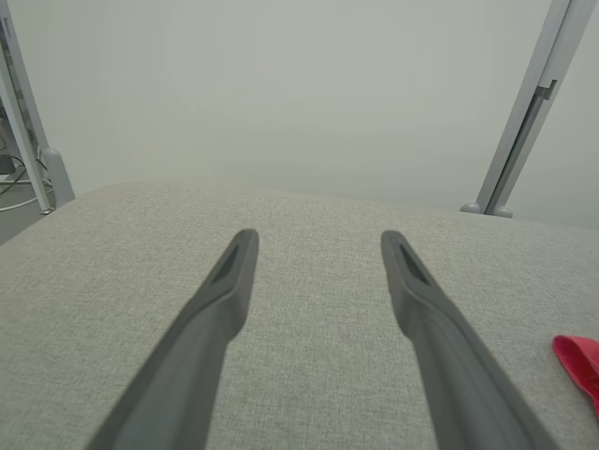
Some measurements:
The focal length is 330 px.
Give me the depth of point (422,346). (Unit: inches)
about 2.8 inches

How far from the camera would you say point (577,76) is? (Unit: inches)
about 19.9 inches

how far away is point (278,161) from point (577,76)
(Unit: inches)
about 22.8 inches

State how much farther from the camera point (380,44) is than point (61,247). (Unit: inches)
about 9.3 inches

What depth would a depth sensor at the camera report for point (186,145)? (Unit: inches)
about 28.2 inches

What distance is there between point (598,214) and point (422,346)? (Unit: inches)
about 32.6 inches

